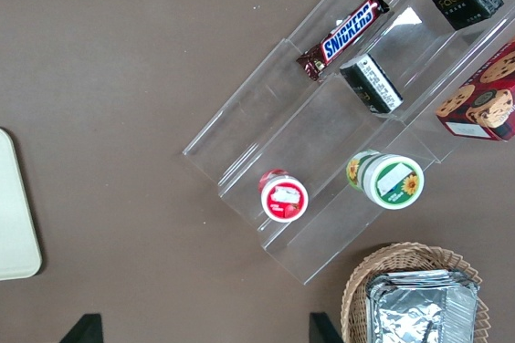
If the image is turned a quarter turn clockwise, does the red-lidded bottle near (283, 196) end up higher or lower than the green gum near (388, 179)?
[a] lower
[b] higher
b
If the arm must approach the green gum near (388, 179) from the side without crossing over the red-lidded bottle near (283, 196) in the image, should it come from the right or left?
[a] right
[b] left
a
